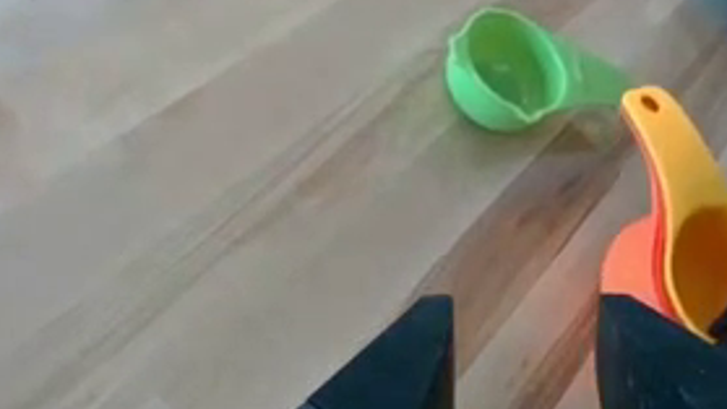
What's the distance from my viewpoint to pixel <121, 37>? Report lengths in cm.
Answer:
Pixel <121, 37> sits about 39.1 cm away.
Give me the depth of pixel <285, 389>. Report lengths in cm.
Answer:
34.8 cm or so.
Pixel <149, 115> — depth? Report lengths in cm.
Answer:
It's about 37.9 cm away.
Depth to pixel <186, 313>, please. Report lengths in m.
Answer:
About 0.346 m.
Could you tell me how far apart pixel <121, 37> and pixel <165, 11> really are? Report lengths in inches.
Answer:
Just about 1.1 in.
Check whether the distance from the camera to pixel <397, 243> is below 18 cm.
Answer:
No.
